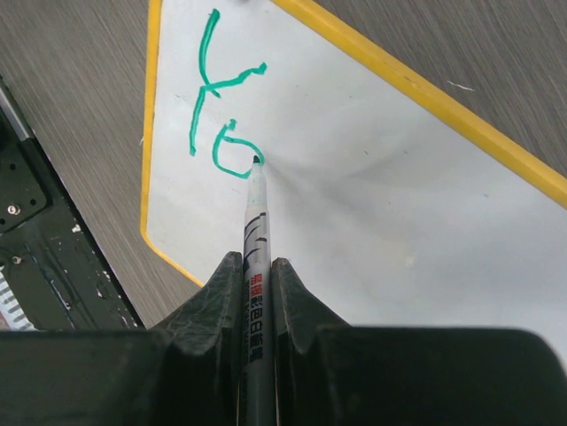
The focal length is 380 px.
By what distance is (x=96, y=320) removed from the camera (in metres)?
0.38

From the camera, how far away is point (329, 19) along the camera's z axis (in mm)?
127

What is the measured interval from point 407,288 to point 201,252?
156mm

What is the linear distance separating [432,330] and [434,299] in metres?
0.17

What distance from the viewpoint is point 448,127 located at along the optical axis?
5.09 inches

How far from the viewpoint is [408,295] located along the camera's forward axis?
0.20 metres

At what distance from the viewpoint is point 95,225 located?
377 millimetres

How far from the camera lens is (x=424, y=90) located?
0.414 feet

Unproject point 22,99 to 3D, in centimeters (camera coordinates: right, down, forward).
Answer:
(-26.2, -11.4, 37.1)

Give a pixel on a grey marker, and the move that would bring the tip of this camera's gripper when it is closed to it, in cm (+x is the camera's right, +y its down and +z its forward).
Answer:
[257, 239], offset (0.0, -1.0, -0.9)

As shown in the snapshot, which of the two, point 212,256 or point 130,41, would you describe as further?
point 130,41

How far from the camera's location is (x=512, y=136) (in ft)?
1.14

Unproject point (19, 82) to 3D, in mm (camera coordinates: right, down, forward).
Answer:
(-264, -130, 370)

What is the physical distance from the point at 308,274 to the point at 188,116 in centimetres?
11.3

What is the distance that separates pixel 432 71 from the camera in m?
0.35

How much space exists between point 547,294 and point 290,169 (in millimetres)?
119

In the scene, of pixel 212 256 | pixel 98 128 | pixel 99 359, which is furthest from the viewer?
pixel 98 128

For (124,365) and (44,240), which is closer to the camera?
(124,365)
